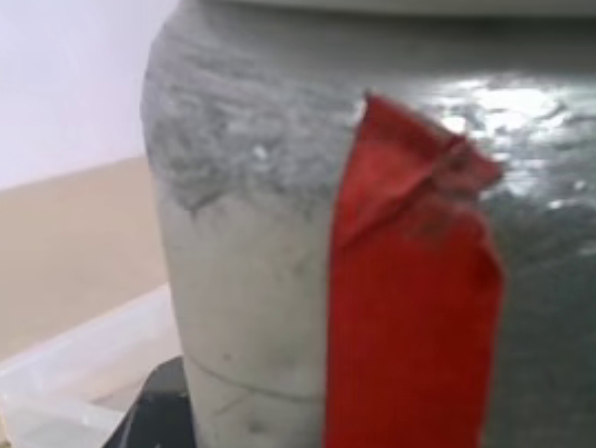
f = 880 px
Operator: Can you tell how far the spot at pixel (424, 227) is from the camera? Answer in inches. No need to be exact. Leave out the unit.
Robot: 2
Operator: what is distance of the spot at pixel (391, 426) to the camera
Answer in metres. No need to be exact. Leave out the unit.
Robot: 0.05
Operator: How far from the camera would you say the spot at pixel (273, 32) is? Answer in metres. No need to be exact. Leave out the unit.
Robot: 0.06
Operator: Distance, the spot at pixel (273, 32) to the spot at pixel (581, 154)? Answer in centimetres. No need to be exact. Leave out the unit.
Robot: 2
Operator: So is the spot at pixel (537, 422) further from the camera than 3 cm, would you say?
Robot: Yep.
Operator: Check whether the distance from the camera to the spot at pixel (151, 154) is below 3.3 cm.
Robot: Nope.
